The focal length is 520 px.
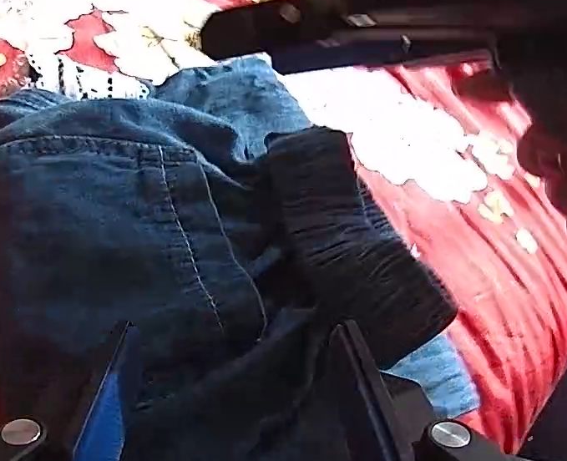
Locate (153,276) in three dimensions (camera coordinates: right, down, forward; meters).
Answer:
(-0.039, 0.014, 0.150)

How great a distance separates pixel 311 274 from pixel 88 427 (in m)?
0.10

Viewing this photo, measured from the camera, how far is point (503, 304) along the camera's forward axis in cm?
27.0

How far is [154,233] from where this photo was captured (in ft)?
0.52

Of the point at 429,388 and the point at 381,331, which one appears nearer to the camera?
the point at 381,331

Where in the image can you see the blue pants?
(142,248)

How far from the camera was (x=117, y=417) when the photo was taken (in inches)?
3.65

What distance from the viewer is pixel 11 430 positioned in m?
0.07

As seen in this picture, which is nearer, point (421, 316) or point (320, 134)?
point (421, 316)

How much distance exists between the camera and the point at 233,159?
0.20m

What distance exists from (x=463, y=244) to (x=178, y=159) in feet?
0.61

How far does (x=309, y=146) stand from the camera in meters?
0.19

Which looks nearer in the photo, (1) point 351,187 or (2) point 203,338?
(2) point 203,338

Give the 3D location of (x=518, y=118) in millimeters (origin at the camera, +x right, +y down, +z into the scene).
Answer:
(224, -103, 443)

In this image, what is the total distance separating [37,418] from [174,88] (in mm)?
203

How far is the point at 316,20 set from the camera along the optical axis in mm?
147

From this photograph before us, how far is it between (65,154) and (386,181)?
0.646 feet

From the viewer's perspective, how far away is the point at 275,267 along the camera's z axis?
0.17 meters
